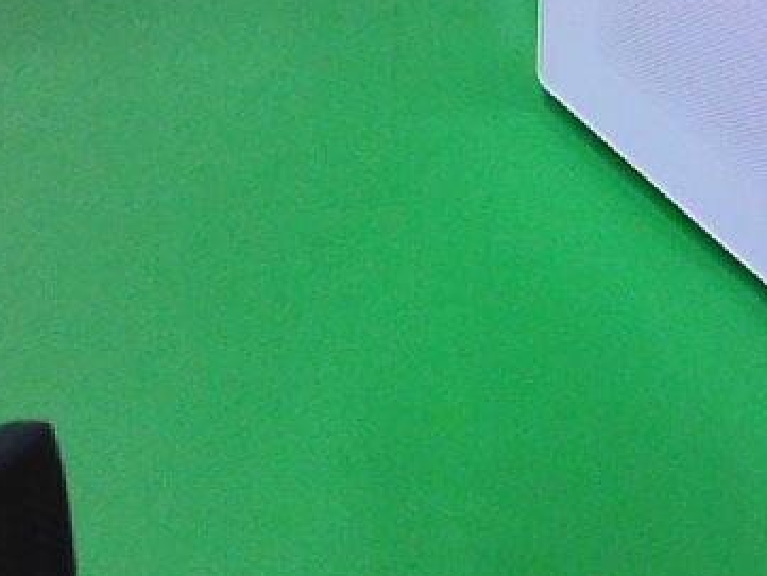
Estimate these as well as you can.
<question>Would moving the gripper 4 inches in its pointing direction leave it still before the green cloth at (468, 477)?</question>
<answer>Yes</answer>
